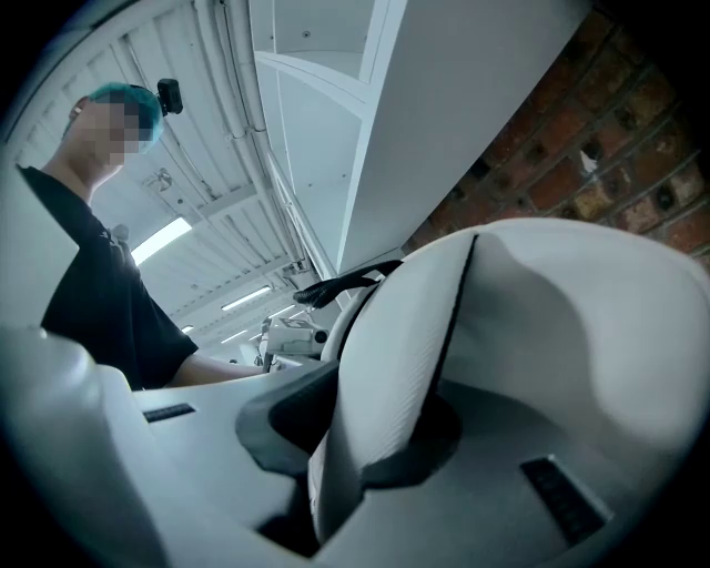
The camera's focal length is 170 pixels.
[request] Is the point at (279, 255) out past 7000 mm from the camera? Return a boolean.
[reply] false
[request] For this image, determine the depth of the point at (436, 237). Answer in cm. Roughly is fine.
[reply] 47 cm from the camera.
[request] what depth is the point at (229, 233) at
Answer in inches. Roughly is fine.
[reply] I'd say 81 in.
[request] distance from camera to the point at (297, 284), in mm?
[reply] Around 3882 mm.
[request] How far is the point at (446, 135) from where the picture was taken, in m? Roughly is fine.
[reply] Depth: 0.14 m.
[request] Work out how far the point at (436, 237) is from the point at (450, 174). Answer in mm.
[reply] Approximately 250 mm.
